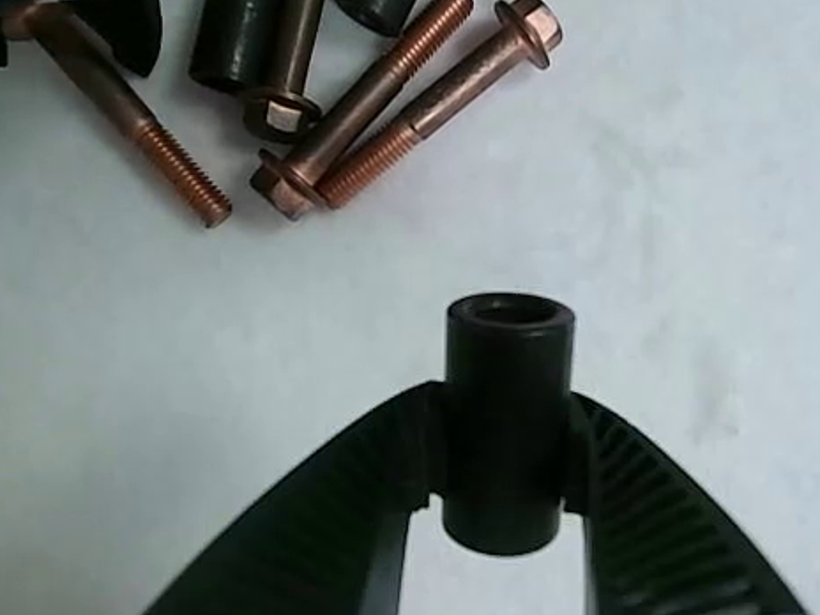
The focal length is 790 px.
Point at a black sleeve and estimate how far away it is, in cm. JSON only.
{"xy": [508, 405], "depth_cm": 12.5}
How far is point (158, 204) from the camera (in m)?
0.204
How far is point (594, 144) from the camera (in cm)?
21.3
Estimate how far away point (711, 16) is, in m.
0.216
